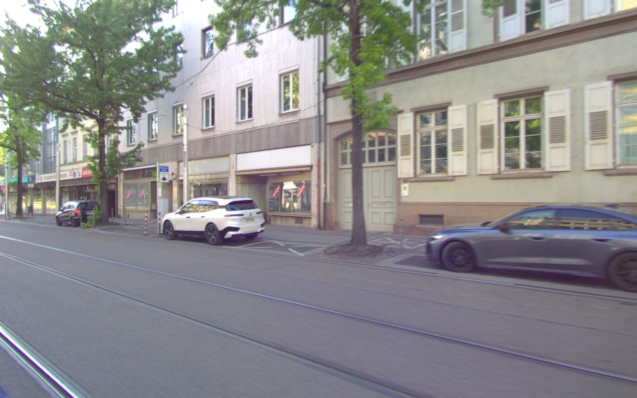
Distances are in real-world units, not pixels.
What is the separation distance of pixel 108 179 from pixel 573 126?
22.4m

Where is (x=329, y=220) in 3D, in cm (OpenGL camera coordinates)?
(45, -92, -1686)

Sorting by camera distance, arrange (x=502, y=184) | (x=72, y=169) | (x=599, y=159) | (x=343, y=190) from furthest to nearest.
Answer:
1. (x=72, y=169)
2. (x=343, y=190)
3. (x=502, y=184)
4. (x=599, y=159)

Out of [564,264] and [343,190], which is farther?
[343,190]

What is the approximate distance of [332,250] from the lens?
38.4 ft

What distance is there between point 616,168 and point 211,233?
1231 centimetres

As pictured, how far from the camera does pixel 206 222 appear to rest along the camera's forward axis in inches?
539

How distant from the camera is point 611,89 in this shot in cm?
1100

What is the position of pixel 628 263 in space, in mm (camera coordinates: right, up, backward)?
(5227, -1057, -6888)

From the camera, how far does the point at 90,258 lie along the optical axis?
10278mm

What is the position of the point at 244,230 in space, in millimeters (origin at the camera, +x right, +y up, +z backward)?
(-2597, -1072, -13443)

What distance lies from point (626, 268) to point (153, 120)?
26.7 meters

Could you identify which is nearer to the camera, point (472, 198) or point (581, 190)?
point (581, 190)

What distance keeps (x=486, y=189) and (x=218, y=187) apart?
1893cm

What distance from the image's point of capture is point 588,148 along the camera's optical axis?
37.1 ft

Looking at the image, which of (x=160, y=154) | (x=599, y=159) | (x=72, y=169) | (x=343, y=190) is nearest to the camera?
(x=599, y=159)

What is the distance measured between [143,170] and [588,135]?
25245mm

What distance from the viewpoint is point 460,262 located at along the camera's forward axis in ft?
28.1

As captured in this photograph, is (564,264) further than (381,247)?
No

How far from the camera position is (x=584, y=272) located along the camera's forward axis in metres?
7.25

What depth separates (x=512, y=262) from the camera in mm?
7942

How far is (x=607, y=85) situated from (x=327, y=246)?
9.01 meters

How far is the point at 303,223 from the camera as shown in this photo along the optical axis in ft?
60.1
